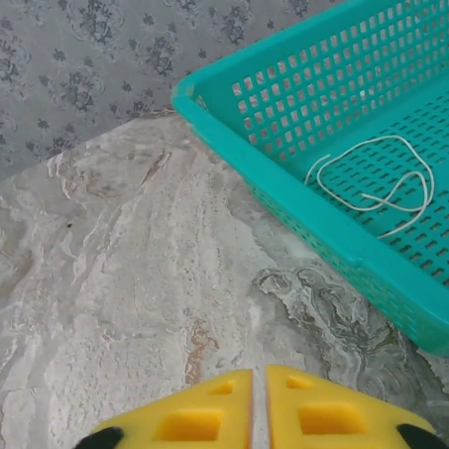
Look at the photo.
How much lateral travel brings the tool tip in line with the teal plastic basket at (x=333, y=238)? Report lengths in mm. 30 millimeters right
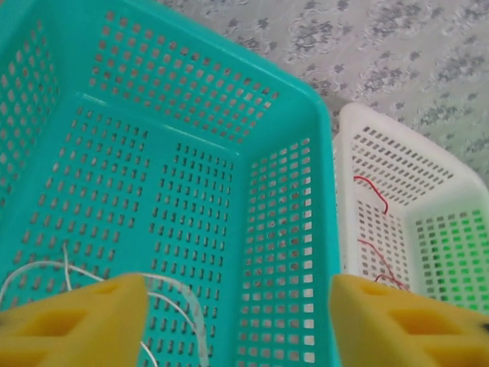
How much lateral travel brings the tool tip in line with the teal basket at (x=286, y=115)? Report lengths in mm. 49 millimeters right
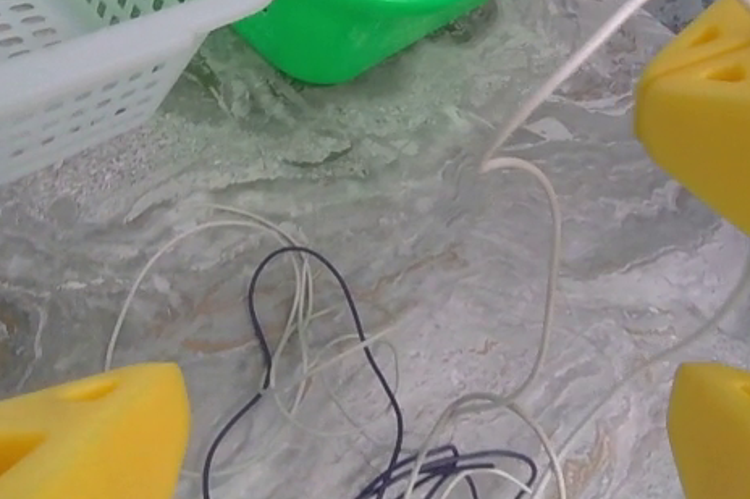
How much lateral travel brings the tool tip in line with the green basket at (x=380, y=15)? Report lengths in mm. 20 millimeters left
